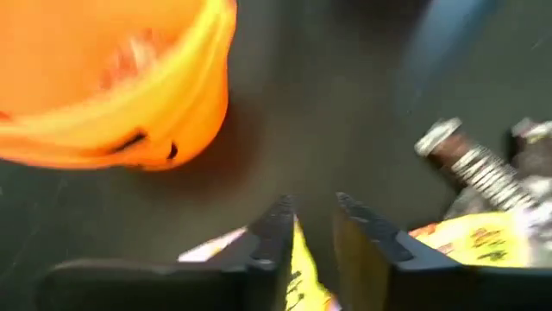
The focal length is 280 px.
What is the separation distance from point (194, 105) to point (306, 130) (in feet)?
0.33

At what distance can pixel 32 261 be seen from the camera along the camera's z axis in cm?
18.4

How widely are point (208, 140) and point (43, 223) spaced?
127 millimetres

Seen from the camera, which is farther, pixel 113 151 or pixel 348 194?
pixel 348 194

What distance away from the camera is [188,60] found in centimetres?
10.2

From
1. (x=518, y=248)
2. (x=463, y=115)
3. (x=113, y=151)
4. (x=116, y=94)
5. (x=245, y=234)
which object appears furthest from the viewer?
(x=463, y=115)

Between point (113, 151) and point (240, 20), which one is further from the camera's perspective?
point (240, 20)

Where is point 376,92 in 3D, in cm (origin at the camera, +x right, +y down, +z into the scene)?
(8.0, -5.3, 22.7)

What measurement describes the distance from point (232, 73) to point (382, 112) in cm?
12.5

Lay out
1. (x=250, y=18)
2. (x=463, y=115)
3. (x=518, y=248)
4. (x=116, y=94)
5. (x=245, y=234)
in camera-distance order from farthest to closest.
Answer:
(x=250, y=18) → (x=463, y=115) → (x=518, y=248) → (x=116, y=94) → (x=245, y=234)

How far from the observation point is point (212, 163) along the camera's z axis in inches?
8.13

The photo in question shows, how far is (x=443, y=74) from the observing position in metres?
0.23

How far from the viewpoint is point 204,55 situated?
110mm

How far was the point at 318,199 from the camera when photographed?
0.20m

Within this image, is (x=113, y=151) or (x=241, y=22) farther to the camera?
(x=241, y=22)

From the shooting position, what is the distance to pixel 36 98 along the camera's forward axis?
0.543 ft

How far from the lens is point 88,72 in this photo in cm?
19.3

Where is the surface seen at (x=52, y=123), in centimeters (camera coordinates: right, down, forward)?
(-7.5, -1.2, 9.2)

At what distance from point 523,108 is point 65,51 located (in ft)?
1.13

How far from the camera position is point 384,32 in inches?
9.62

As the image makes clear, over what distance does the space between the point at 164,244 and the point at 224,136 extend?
8.7cm

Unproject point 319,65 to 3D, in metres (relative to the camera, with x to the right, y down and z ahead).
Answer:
(0.034, -0.077, 0.233)

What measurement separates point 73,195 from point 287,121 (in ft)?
0.54
